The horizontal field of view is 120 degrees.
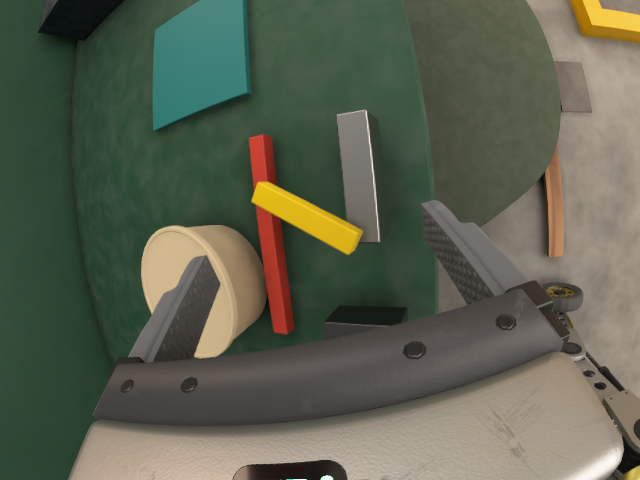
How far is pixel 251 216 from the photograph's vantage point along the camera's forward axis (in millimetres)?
409

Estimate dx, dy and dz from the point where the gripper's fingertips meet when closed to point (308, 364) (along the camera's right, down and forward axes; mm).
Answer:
(0, 23, -93)

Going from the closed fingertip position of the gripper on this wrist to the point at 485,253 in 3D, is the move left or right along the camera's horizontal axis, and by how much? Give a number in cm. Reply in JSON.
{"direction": "right", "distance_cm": 6.0}

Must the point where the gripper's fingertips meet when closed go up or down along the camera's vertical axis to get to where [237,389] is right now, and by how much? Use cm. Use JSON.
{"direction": "down", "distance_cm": 2.8}

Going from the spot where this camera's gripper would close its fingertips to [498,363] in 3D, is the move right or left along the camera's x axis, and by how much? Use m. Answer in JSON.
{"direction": "right", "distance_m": 0.036}

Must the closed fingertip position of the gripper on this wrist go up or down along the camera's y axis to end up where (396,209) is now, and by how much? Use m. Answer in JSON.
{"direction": "up", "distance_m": 0.037}

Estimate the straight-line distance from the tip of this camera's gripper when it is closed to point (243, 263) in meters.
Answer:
0.246

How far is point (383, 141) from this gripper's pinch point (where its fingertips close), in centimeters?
21.5

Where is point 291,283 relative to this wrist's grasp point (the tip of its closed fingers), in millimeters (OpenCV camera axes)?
(-35, 54, 250)

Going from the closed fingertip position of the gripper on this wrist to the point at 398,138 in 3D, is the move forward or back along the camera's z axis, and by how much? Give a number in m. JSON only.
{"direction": "forward", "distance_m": 0.162}

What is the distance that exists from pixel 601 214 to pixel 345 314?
4.158 ft

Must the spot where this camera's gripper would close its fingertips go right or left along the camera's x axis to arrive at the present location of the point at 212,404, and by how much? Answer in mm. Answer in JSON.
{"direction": "left", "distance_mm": 20}

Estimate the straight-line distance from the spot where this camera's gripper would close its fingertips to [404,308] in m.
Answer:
0.199

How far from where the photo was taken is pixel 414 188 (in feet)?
1.043

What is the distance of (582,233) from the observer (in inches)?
36.54

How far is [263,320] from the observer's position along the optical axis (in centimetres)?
43.4

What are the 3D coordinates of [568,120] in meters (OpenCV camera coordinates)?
(0.991, -0.477, 0.875)

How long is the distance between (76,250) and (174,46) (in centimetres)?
61.3

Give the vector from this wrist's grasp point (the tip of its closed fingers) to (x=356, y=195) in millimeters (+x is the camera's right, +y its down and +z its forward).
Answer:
(35, -43, 116)

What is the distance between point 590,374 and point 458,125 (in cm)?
91.0
